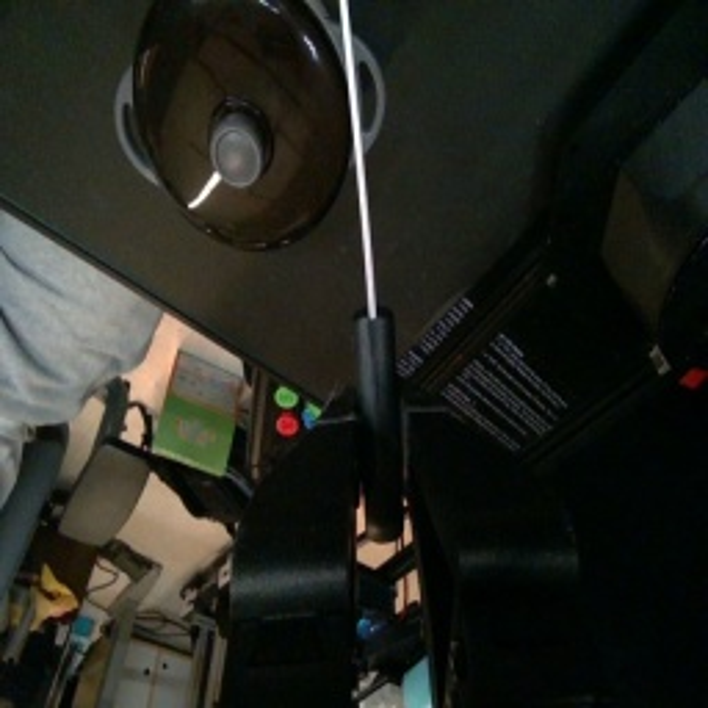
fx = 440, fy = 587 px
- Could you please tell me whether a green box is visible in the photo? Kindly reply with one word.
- Yes
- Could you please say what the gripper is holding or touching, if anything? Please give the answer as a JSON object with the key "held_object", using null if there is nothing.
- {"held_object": "thin metal rod with a black handle"}
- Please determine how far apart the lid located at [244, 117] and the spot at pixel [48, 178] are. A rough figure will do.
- approx. 20 centimetres
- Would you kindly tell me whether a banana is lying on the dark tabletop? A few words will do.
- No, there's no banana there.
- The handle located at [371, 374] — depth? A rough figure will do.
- approx. 12 centimetres
